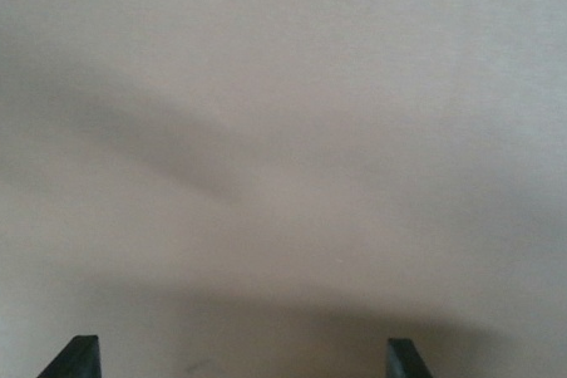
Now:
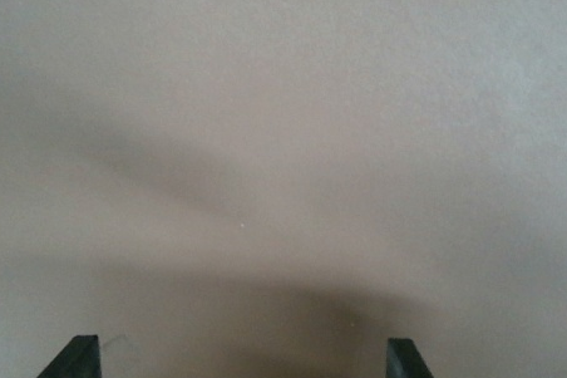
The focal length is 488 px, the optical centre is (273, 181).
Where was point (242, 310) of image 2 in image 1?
[332, 340]
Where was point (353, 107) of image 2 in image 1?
[465, 151]
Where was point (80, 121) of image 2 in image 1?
[185, 158]
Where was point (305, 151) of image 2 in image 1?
[412, 193]
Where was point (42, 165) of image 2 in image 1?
[142, 199]
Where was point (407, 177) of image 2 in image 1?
[510, 220]
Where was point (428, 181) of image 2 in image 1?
[531, 224]
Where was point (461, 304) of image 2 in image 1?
[547, 339]
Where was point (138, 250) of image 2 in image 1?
[234, 283]
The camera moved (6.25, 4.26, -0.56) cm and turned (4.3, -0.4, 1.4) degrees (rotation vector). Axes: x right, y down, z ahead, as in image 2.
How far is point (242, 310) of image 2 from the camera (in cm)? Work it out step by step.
Same point in image 1: (332, 340)
Lens distortion: small
Corrected for the turn = (332, 340) rotated by (-4.3, 0.4, -1.4) degrees = (342, 380)
Disparity in x = 342 - 242 = 100 px
Pixels from centre = 342 - 273 = 69 px
Depth = (focal length * move right - pixels from centre * move ahead) / disparity = (488 * 6.25 - 69 * (-0.56)) / 100 = (3050 - (-38.64)) / 100 = 3088.64 / 100 = 30.9 cm
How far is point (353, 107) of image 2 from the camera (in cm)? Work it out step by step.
Same point in image 1: (465, 151)
Lens distortion: small
Corrected for the turn = (465, 151) rotated by (-4.3, 0.4, -1.4) degrees = (468, 183)
Disparity in x = 468 - 353 = 115 px
Pixels from centre = 468 - 273 = 195 px
Depth = (focal length * move right - pixels from centre * move ahead) / disparity = (488 * 6.25 - 195 * (-0.56)) / 115 = (3050 - (-109.2)) / 115 = 3159.2 / 115 = 27.5 cm
